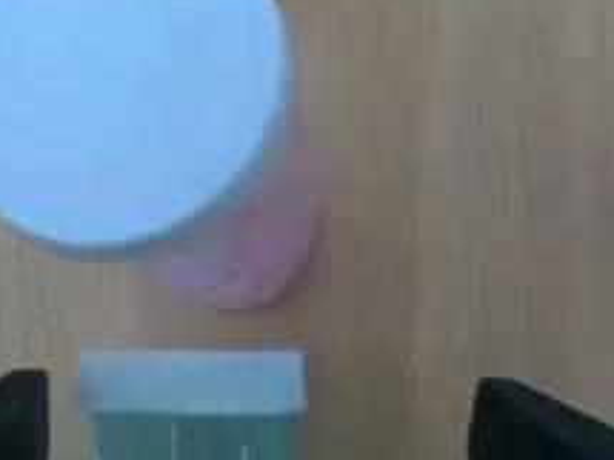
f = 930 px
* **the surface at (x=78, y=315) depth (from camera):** 12.5 centimetres
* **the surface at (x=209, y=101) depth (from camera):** 6.6 centimetres
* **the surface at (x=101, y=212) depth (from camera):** 6.5 centimetres
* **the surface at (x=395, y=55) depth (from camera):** 12.8 centimetres
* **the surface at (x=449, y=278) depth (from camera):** 12.2 centimetres
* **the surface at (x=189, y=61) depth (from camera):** 6.6 centimetres
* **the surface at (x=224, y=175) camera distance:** 6.5 centimetres
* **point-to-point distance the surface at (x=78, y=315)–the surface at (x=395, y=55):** 5.6 centimetres
